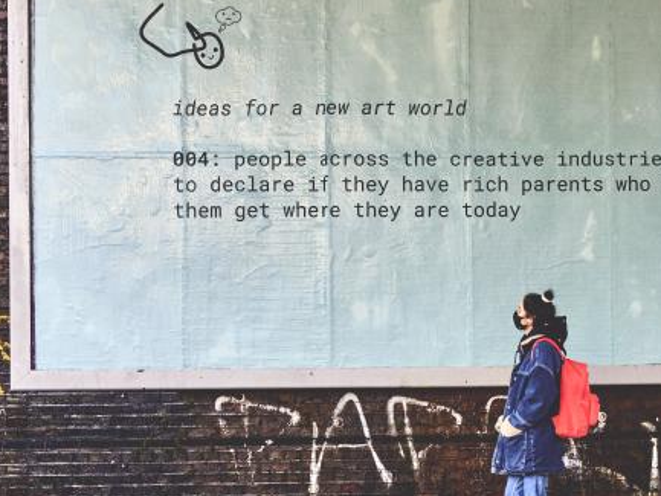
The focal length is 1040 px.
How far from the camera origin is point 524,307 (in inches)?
266

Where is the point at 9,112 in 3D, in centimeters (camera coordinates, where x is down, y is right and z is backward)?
(-105, -251, -883)

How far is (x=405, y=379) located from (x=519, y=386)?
195 cm

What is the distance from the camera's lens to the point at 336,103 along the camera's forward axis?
8.67m

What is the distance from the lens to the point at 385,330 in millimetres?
8475

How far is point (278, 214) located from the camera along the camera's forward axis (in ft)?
28.2

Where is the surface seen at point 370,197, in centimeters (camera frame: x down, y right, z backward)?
(-40, 33, -856)

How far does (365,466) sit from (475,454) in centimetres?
90

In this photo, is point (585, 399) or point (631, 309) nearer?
point (585, 399)

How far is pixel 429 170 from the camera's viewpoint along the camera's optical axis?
8.55 m

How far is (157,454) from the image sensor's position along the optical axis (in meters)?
8.50

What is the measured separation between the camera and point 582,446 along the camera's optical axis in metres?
8.23

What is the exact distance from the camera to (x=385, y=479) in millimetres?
8302

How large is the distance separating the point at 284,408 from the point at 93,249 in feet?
6.50

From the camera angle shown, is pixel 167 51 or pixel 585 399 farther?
pixel 167 51

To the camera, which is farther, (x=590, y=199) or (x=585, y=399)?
(x=590, y=199)

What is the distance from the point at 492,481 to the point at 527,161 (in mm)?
2635

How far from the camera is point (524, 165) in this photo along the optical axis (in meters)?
8.50

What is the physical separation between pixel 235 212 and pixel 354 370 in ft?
5.21

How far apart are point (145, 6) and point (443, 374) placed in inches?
150

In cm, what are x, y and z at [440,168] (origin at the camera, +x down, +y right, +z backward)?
(-64, 90, -855)
